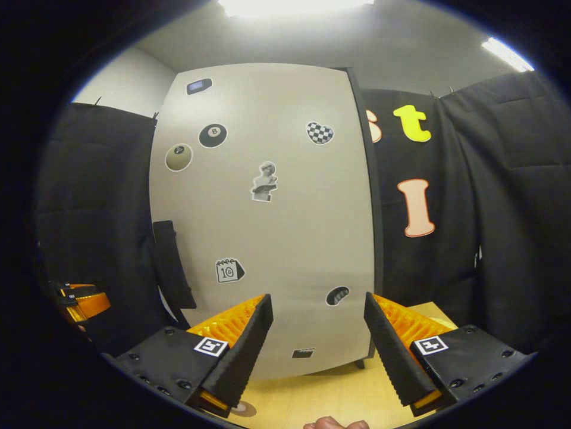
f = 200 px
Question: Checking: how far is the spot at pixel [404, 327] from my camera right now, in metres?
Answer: 0.074 m.

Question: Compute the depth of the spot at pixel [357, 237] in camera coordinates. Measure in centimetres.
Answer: 30.0 cm.

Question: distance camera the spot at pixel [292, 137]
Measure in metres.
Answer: 0.272 m.

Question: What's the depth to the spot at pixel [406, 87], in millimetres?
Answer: 774 mm.

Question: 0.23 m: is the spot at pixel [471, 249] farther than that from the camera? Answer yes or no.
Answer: Yes.

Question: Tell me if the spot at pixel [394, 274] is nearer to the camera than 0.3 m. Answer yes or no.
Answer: No.

